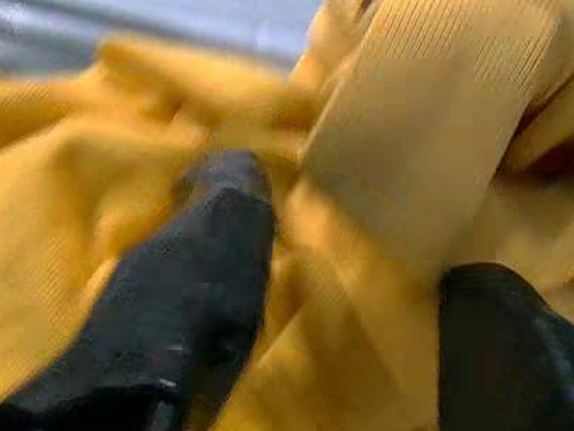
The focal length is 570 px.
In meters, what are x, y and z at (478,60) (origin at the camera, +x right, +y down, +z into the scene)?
(0.029, -0.023, 0.084)

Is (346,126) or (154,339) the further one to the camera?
(346,126)

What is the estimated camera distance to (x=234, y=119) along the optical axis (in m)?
0.114

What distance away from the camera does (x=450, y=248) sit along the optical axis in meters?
0.094

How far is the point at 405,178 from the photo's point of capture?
0.294 ft

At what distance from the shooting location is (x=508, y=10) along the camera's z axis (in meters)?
0.083

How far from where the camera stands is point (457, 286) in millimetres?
91

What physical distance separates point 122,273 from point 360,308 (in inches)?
1.92

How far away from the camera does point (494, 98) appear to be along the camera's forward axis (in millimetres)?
85

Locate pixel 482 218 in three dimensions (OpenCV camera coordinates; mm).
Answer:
(34, 1, 98)

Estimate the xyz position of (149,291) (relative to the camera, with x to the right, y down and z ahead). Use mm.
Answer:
(-15, 8, 61)

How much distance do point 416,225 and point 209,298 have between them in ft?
0.143

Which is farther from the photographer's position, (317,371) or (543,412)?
(317,371)

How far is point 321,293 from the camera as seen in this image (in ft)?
0.328

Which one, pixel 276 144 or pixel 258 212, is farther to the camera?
pixel 276 144

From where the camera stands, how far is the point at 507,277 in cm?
8.6

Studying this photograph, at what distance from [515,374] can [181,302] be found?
0.044 metres

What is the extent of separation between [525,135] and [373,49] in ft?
0.112

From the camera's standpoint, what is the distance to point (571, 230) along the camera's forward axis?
108 mm

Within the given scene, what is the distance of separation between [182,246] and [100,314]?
0.011m
